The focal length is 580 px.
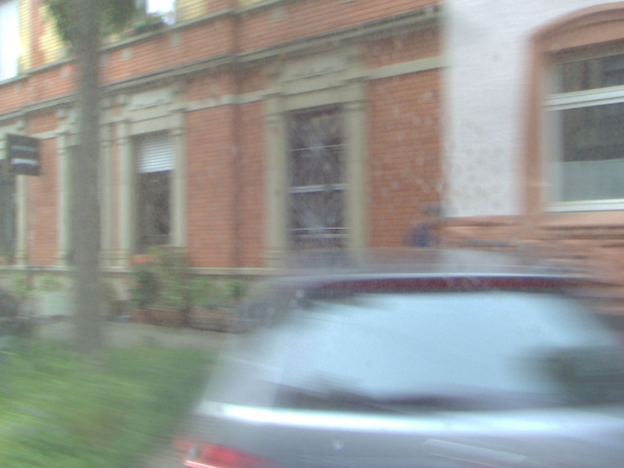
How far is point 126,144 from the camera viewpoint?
1091 centimetres

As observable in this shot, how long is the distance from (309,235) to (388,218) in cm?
144

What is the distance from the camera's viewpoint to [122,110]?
36.2ft

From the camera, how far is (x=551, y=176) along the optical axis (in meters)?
7.44

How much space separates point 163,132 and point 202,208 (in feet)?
5.83

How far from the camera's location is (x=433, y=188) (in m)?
7.94

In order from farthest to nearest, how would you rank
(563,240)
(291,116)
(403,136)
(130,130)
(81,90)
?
(130,130), (291,116), (403,136), (563,240), (81,90)

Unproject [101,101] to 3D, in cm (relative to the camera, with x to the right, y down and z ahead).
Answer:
(-180, -108, 488)

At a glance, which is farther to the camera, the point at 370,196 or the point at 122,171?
the point at 122,171

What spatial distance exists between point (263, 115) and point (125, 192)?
332 centimetres

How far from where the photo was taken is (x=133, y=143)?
11.0 meters

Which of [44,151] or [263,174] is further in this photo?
[44,151]

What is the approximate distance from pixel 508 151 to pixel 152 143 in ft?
21.4

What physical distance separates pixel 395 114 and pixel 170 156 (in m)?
4.49

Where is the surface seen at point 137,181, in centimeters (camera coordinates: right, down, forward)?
(-335, -97, 1099)

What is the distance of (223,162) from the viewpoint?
9.68m

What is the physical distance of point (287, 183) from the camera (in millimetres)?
9256

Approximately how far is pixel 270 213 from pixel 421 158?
2.63m

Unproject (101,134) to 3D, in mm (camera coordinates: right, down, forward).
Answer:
(-1796, -813, 4875)

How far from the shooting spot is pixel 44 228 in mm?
12284

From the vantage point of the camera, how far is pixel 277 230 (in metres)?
9.21

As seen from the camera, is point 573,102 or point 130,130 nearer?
point 573,102

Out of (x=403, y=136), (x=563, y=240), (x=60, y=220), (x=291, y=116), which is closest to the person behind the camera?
(x=563, y=240)
